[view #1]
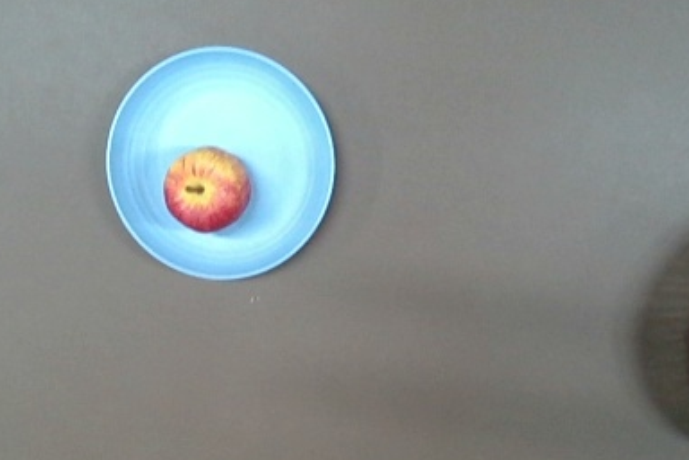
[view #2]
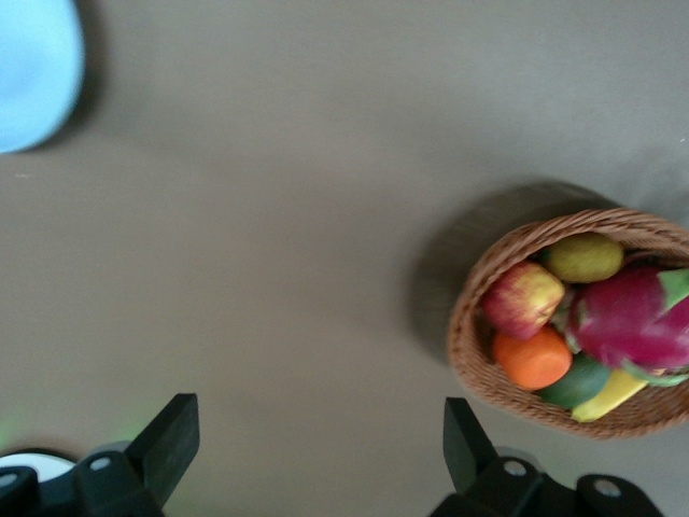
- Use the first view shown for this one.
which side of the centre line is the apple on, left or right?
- Left
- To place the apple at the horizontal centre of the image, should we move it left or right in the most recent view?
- Left
